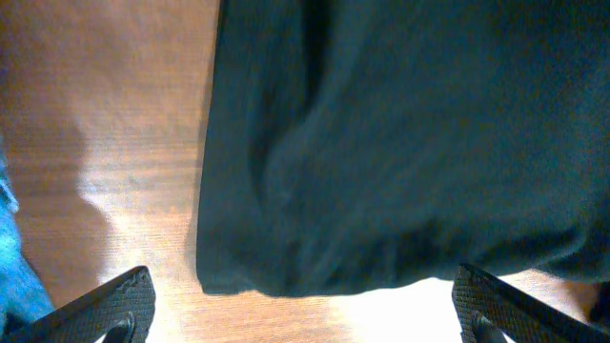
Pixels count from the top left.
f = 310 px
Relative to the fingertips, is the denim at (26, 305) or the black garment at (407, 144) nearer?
The black garment

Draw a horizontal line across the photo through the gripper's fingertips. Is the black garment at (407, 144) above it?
Yes

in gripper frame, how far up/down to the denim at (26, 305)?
Down 5.3 cm

